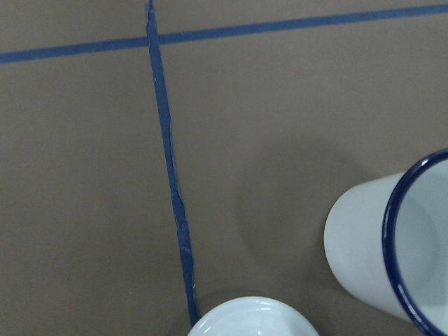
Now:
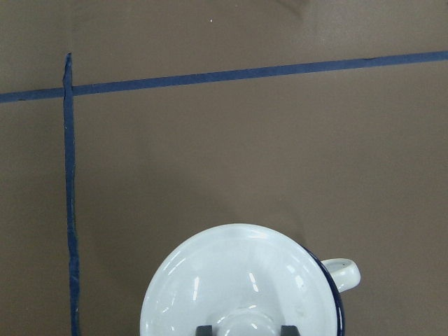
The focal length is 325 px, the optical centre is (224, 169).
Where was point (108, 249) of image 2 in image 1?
[222, 212]
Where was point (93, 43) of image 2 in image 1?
out of view
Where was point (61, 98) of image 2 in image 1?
[146, 47]
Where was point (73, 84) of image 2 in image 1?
[159, 32]
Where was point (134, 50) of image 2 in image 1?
out of view
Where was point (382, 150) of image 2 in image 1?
out of view
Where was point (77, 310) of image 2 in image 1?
[194, 286]
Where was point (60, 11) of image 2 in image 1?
out of view
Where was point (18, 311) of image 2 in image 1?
[121, 296]
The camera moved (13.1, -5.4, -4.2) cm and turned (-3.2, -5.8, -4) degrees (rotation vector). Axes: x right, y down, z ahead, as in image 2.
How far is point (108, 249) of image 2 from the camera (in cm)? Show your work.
Same point in image 1: (222, 212)
Lens distortion: small
Corrected for the turn = (222, 212) rotated by (3.2, 5.8, 4) degrees = (253, 195)
Shift in x = 253 - 108 = 145 px
Pixels from centre = 253 - 224 = 29 px
Depth = (focal length · move right - pixels from centre · move ahead) / shift = (325 · 13.1 - 29 · (-4.2)) / 145 = (4257.5 - (-121.8)) / 145 = 4379.3 / 145 = 30.2 cm
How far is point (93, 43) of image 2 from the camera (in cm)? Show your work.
Same point in image 1: out of view, so can't triangulate
Estimated depth ≈ 32.9 cm
